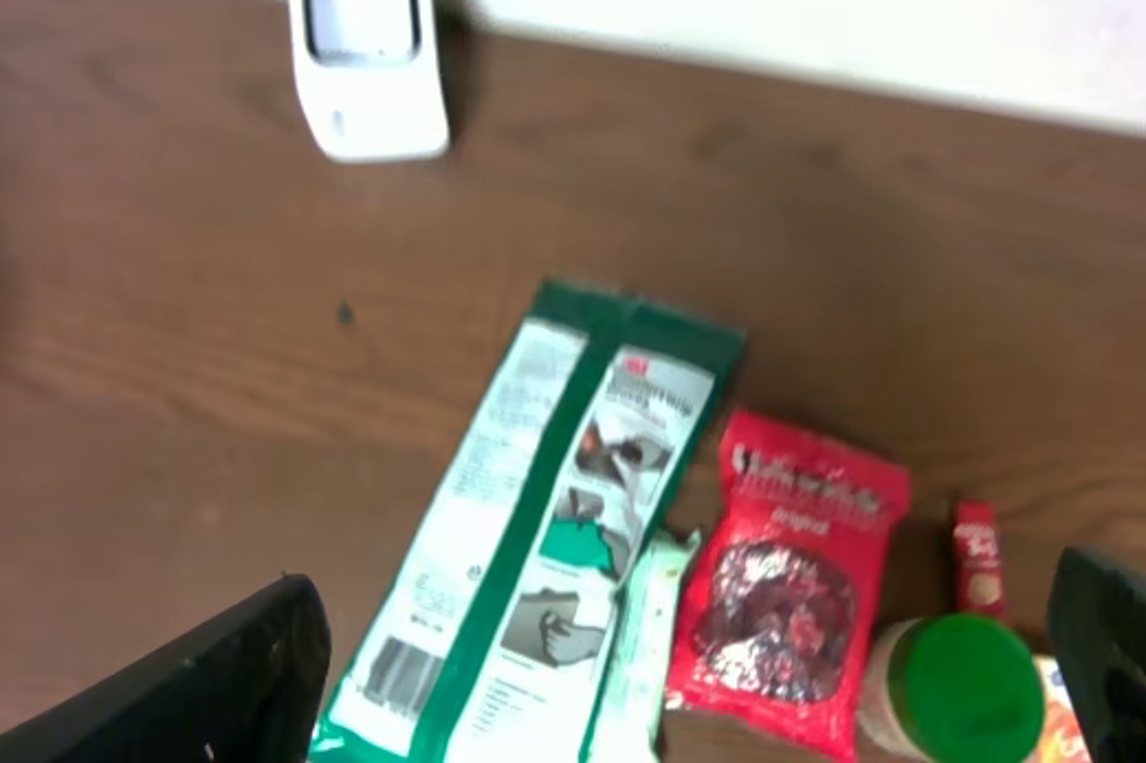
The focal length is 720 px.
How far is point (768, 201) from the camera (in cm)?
52.2
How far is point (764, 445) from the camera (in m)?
0.408
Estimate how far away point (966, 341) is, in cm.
48.9
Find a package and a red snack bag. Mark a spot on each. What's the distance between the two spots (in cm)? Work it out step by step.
Package: at (469, 684), depth: about 34.6 cm
Red snack bag: at (777, 610), depth: about 37.4 cm
Offset across the image: about 15.6 cm
Depth offset = 37.4 - 34.6 = 2.8 cm
Straight-line distance = sqrt(offset across the image^2 + depth offset^2) = sqrt(15.6^2 + 2.8^2) = 15.8 cm
